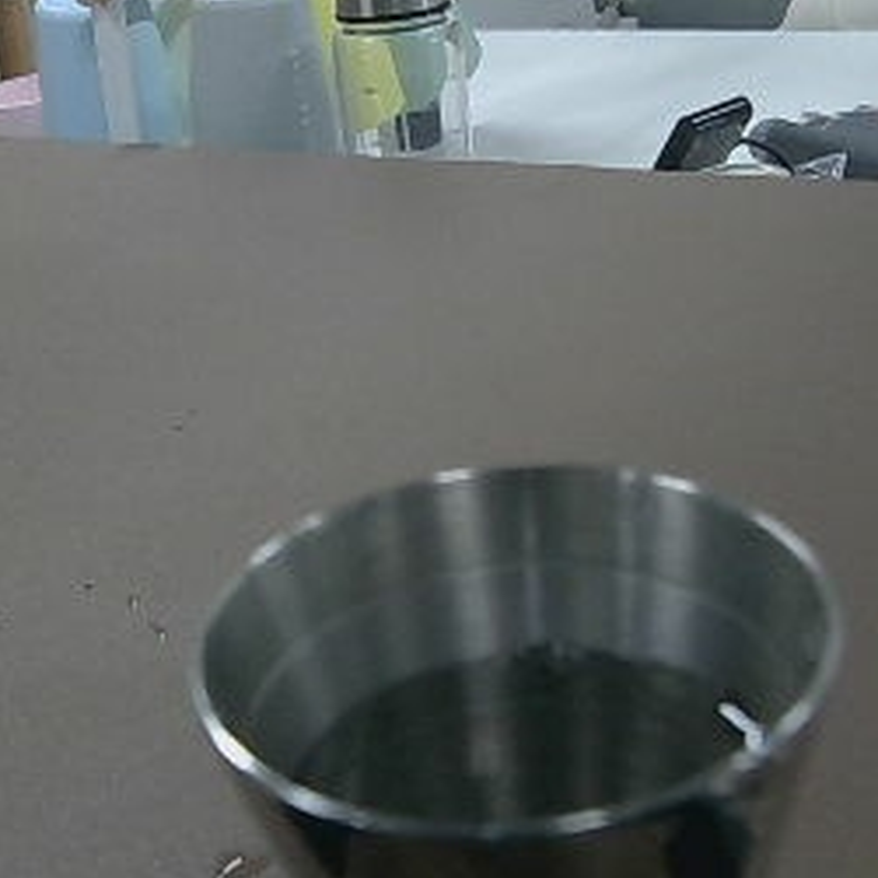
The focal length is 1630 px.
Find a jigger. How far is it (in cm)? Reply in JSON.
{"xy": [512, 697], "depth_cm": 13.7}
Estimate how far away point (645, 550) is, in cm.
13.4
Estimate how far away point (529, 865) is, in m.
0.104
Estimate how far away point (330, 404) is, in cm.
44.4
